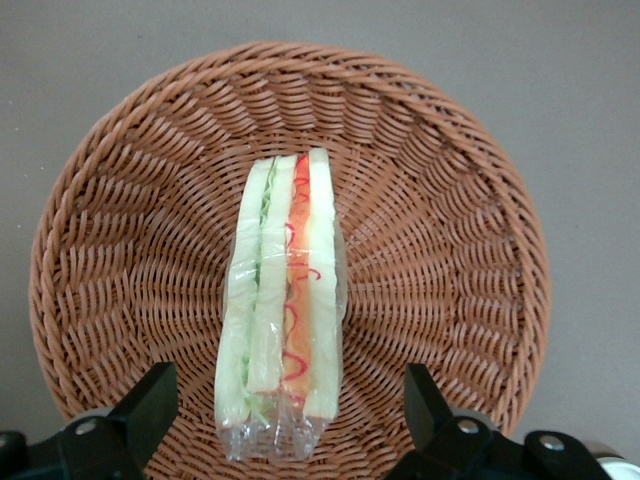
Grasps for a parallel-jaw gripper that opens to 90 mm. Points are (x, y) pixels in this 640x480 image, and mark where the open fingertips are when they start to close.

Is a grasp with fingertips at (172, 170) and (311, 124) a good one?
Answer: No

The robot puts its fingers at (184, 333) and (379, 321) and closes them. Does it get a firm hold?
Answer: Yes

